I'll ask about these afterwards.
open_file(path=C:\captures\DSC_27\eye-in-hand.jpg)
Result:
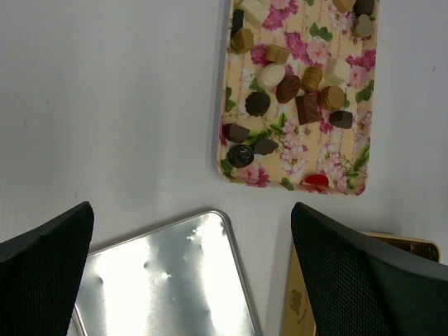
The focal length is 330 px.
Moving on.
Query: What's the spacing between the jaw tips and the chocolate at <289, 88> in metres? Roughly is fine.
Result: Around 0.29 meters, I'd say.
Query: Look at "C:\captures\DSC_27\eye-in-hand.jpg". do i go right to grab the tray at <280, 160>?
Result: yes
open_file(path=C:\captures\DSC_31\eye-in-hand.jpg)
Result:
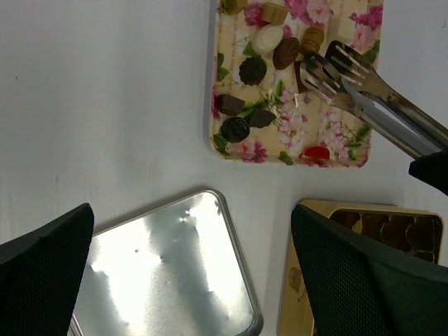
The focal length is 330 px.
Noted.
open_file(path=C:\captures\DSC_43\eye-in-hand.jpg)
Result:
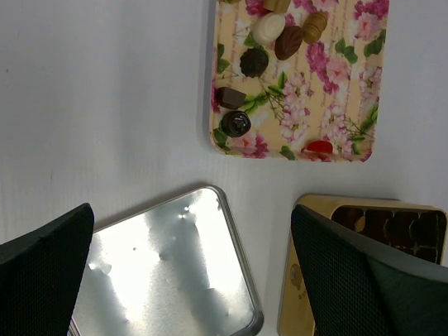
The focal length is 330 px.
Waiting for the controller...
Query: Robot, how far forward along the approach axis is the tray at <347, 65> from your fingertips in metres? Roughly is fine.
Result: Roughly 0.25 meters.
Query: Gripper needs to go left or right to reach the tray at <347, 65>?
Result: From what I can see, right.
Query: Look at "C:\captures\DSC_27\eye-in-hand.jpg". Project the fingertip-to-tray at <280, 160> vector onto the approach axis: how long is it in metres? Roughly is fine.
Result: Looks like 0.18 meters.
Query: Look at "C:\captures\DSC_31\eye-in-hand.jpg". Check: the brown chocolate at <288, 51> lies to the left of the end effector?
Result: no
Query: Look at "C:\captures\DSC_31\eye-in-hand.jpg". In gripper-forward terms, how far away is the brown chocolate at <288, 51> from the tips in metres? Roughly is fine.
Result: The brown chocolate at <288, 51>: 0.24 meters.
